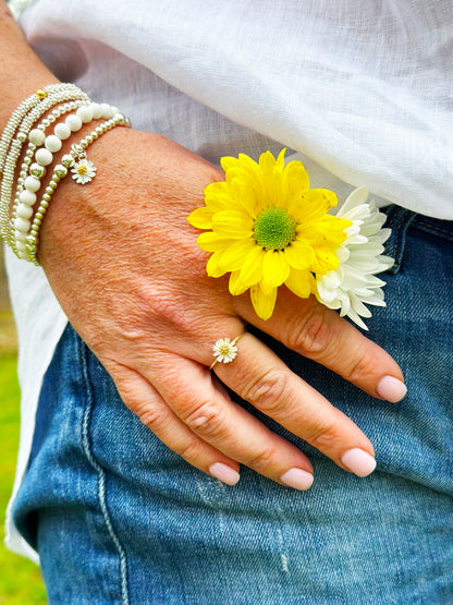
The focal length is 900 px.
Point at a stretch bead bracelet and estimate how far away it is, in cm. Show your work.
Position in the image: (59, 173)
Edge pixels: (17, 255), (115, 113)
Size in pixels = sqrt((115 - 17)^2 + (255 - 113)^2) = 173 px
Physical size ≈ 6.6 cm
Depth = focal length * physical size / size in pixels = 900 * 6.6 / 173 = 34.3 cm
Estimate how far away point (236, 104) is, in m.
0.34
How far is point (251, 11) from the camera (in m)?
0.34
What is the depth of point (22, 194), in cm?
34.8
